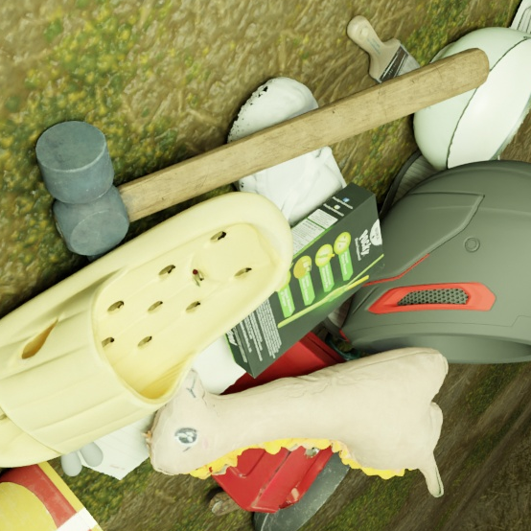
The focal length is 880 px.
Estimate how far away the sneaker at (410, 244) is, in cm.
93.6
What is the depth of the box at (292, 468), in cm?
83.6
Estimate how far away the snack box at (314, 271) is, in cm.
67.5
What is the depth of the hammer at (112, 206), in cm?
58.8
